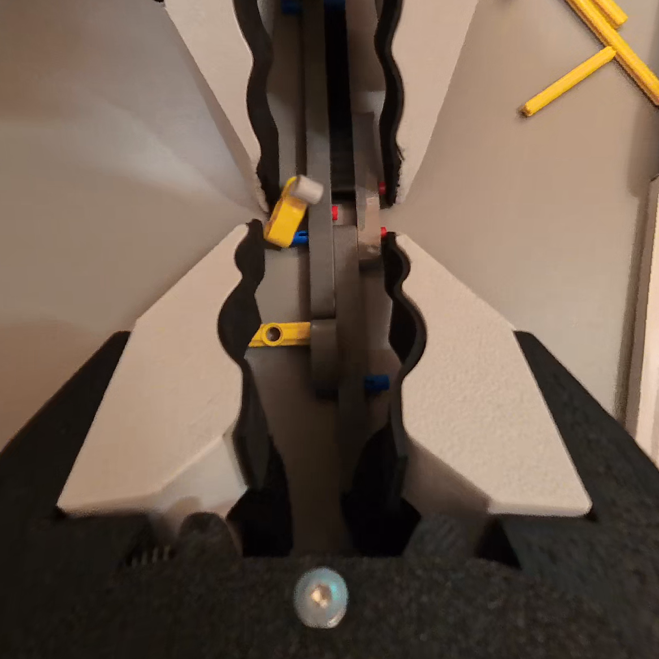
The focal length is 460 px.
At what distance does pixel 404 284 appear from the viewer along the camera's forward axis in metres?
0.106

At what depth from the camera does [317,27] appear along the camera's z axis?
0.497 feet

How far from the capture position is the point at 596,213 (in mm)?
152

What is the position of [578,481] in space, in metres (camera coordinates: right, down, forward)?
(0.036, 0.021, 0.068)

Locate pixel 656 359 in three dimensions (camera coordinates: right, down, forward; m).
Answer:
(0.103, 0.007, 0.144)

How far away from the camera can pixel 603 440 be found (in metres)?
0.073

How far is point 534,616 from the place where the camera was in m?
0.052

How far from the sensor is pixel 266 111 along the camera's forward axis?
0.132 metres

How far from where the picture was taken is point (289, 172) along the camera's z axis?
0.155 m

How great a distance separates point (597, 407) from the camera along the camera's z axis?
0.078 meters

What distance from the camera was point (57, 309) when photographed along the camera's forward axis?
6.01 inches
